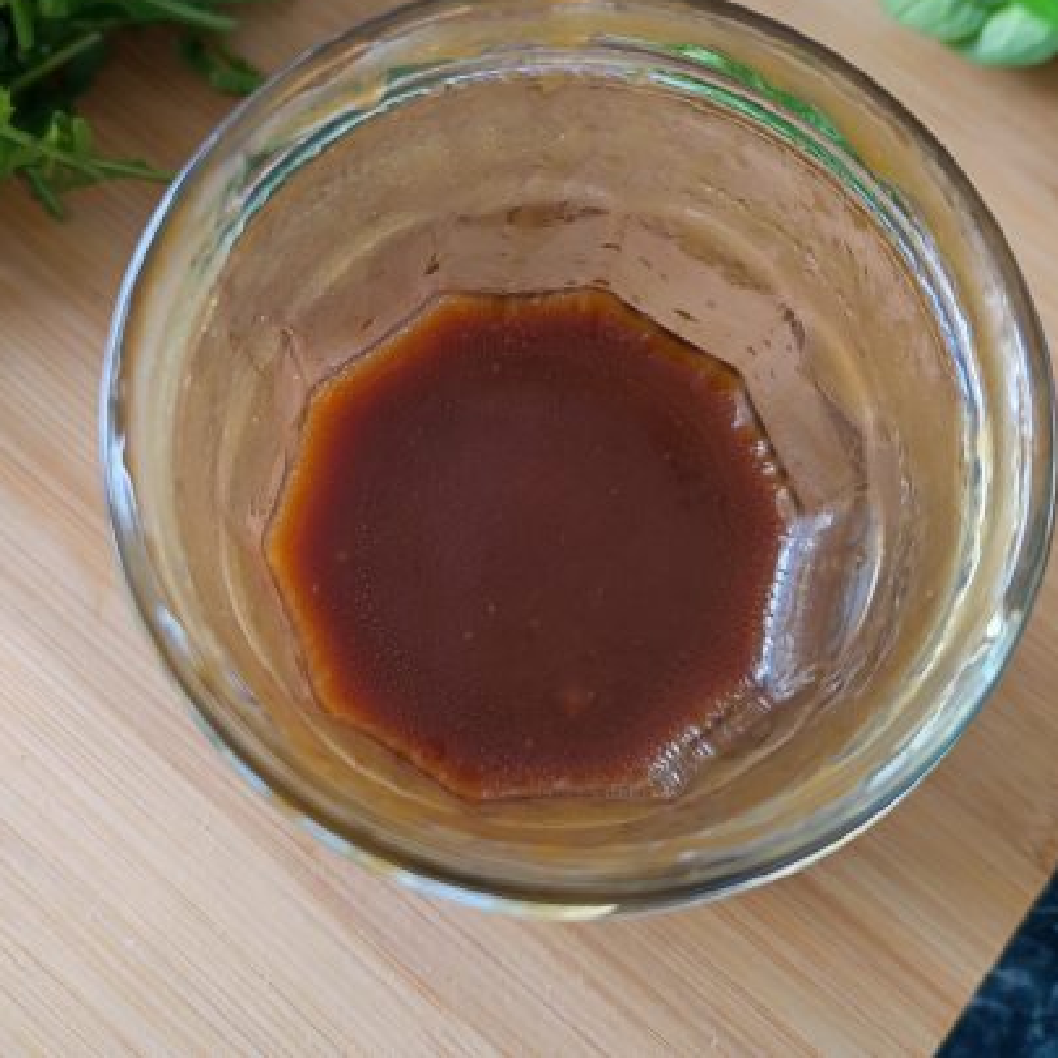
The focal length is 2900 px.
- What's the camera's distance to the glass jar (millimetres)?
= 302
- I'm curious how wide the brown liquid is. Measure in millimetres.
= 51
- How wide is the glass jar, for grasping purposes (millimetres)?
= 90
